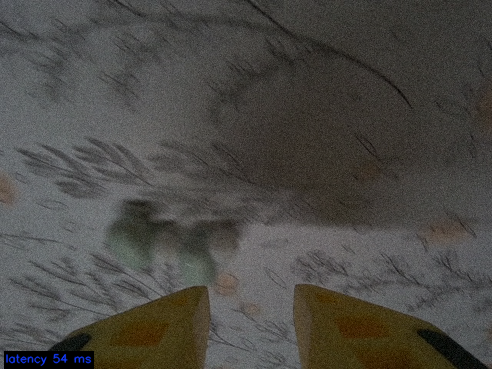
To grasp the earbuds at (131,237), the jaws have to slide left.
